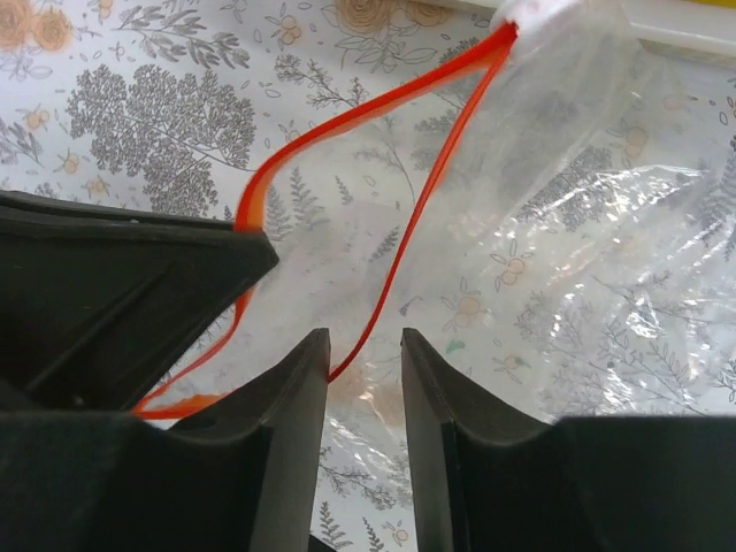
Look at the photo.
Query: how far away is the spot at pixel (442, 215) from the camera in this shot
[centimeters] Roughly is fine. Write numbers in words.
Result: Twenty-eight centimetres
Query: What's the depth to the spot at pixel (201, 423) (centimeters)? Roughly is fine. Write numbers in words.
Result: Seven centimetres
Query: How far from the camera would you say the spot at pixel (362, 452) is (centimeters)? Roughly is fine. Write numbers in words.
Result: Thirty centimetres
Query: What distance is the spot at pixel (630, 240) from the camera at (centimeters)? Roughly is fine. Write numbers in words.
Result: Twenty-five centimetres
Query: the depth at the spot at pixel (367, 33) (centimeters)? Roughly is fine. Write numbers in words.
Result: Twenty-eight centimetres
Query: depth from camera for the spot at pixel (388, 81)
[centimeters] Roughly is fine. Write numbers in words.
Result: Twenty-eight centimetres
